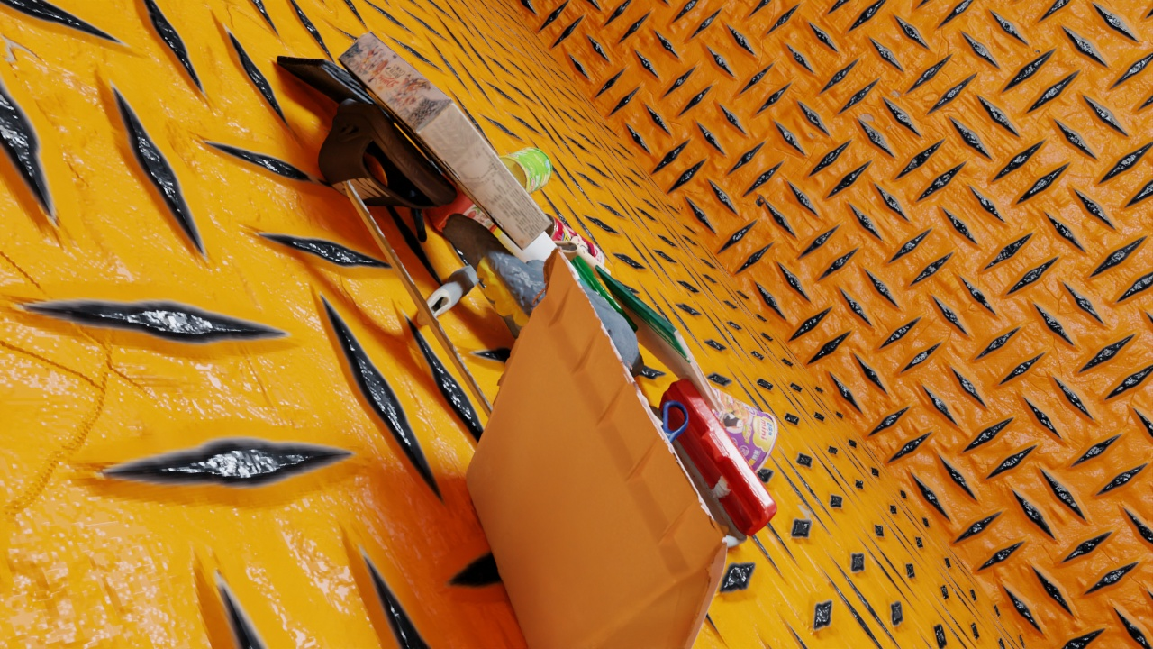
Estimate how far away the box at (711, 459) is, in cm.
99.0
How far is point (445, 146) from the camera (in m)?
0.76
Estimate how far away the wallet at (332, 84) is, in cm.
90.0
